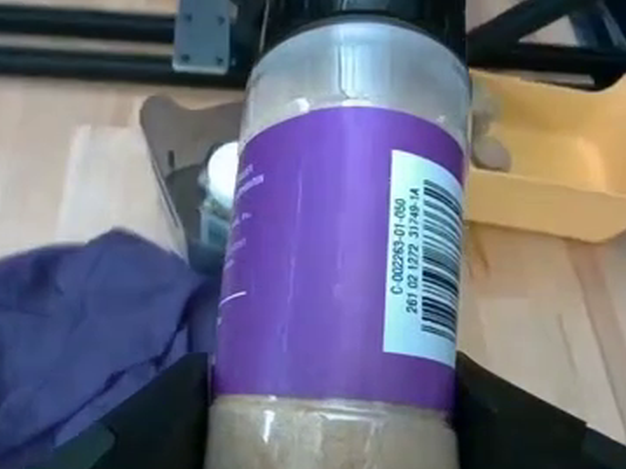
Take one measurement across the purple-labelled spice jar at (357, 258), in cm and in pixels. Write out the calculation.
Actual span ≈ 4.0 cm
Opposite edges: (225, 257), (460, 260)
Span in pixels = sqrt((460 - 225)^2 + (260 - 257)^2) = 235 px
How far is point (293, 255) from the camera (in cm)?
8.9
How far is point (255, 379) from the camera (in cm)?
8.7
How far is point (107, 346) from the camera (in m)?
0.381
